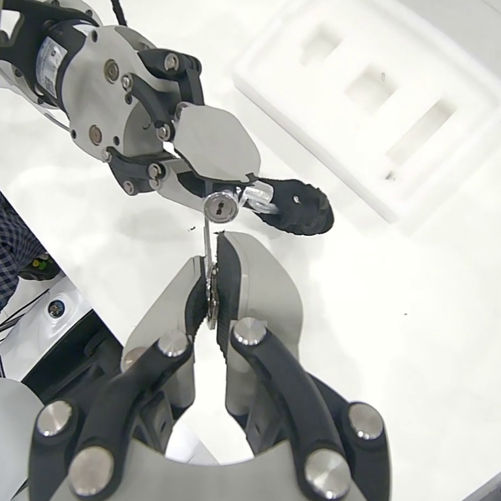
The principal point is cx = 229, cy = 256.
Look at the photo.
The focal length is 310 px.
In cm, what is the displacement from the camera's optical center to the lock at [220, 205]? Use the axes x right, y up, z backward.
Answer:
(0.0, 2.7, -16.1)
